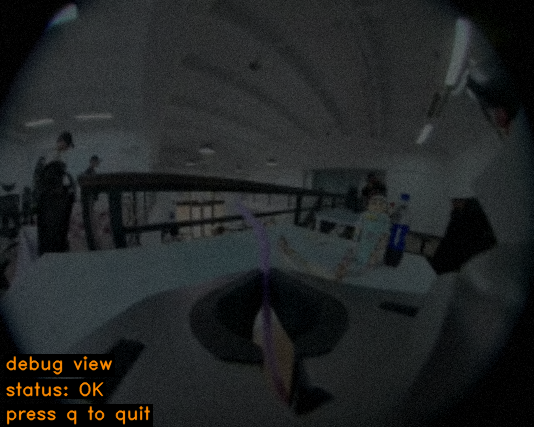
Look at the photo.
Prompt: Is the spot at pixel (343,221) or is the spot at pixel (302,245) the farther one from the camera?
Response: the spot at pixel (343,221)

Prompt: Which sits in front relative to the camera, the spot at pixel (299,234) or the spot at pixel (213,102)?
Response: the spot at pixel (299,234)

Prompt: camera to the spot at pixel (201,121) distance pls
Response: 3.9 m

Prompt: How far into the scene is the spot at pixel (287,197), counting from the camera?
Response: 6.6 m

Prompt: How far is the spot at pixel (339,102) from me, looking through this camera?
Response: 2.5 m

